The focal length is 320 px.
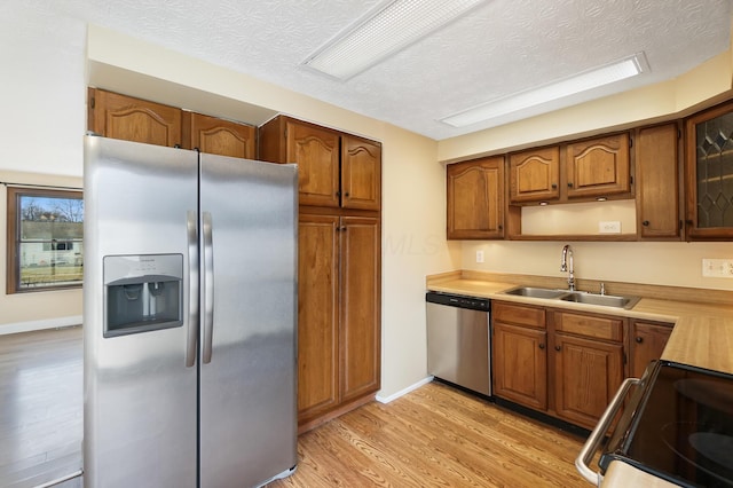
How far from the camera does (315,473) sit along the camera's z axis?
1.97 meters

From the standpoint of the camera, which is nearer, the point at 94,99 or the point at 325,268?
the point at 94,99

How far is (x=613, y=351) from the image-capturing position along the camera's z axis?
2.15 metres

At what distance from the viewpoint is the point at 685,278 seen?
2.34 m

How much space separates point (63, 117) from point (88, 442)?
2.81m

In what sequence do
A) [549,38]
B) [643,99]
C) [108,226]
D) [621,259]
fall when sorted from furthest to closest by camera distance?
[621,259] → [643,99] → [549,38] → [108,226]

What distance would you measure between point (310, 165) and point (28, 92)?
6.83ft

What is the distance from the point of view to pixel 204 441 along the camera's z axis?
62.6 inches

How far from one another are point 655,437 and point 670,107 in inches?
86.9

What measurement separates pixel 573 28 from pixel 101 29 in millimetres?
2284

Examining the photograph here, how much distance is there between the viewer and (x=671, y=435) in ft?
2.67

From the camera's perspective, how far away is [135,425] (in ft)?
4.62

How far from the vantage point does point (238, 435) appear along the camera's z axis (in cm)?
170

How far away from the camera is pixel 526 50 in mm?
1761

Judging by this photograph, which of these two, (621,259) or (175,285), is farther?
(621,259)

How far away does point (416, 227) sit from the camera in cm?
315

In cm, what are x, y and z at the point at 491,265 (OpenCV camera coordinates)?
(133, 22, 343)

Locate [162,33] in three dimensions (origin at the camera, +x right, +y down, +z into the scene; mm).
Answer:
(-1026, -1055, 1628)

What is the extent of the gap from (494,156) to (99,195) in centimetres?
296

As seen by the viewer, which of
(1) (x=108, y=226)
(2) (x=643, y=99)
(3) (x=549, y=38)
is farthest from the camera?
(2) (x=643, y=99)

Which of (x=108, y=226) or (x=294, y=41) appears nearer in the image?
(x=108, y=226)

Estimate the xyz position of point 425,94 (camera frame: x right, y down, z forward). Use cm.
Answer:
(42, -106, 229)

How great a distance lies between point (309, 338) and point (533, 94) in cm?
237
